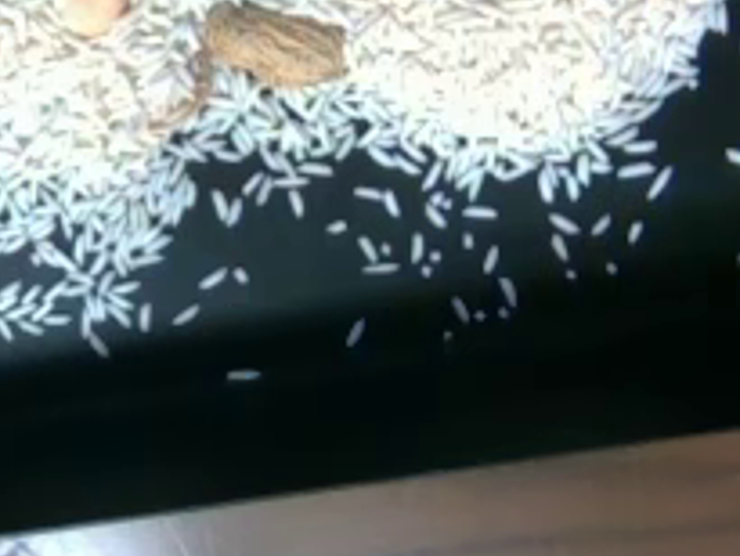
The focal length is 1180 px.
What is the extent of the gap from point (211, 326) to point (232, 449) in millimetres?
28

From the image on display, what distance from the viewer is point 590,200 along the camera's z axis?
26.0cm

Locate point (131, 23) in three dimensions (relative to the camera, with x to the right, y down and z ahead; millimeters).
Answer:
(-47, -51, 230)

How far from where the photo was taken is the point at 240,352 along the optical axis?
256 millimetres

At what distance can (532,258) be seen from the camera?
261mm

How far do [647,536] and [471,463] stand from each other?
71 millimetres

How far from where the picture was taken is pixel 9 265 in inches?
9.52

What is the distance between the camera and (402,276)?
0.257 metres

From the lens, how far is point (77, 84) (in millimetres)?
231

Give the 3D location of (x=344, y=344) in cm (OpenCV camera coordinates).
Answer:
(-0.6, 1.4, 25.9)

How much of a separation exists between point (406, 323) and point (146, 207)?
0.200 feet

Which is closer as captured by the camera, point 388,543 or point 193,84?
point 193,84

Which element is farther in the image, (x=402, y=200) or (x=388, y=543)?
(x=388, y=543)

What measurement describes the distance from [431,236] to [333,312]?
25 mm

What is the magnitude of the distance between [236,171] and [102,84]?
0.033 meters

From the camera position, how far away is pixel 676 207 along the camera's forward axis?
0.864 ft

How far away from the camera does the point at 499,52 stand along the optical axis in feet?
0.807

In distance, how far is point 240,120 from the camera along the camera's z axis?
24.2cm

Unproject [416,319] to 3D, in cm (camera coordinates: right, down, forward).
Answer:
(0.9, 0.9, 26.1)

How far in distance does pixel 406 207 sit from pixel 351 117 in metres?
0.022
